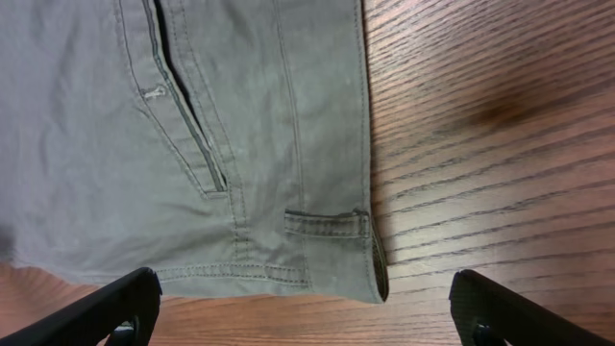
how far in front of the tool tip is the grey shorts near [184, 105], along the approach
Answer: 118 millimeters
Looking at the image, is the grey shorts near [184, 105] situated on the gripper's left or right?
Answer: left
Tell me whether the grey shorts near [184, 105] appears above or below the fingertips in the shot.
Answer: above
